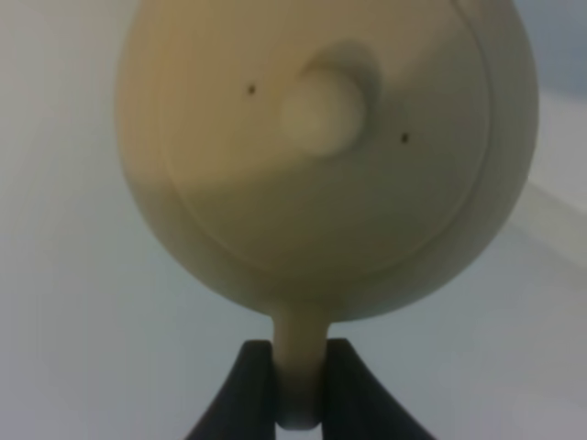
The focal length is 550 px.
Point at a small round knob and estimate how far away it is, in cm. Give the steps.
Pixel: (325, 107)
Edge pixels: (302, 149), (346, 76)
Size in the image = sqrt((346 - 302)^2 + (149 - 76)^2) = 85 px
True size ≈ 1.4 cm
Depth = focal length * true size / size in the image = 550 * 1.4 / 85 = 9.1 cm
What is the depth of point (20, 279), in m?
0.258
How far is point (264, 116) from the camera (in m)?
0.095
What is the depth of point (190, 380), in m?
0.287
